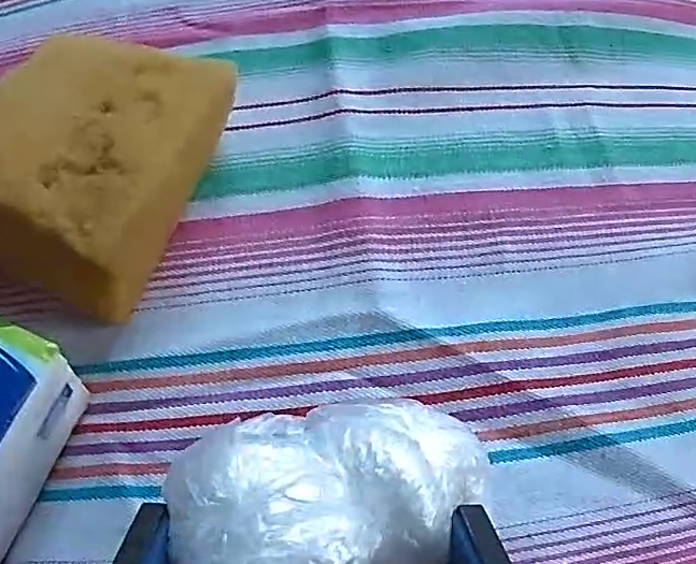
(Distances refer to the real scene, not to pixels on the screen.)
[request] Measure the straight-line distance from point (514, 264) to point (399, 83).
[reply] 6.7 cm
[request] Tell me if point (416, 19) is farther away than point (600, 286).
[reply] yes
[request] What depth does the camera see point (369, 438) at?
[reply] 11.1 cm
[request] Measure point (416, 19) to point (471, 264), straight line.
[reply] 9.3 cm
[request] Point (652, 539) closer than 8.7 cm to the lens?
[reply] no
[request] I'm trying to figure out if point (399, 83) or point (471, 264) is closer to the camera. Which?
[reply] point (471, 264)
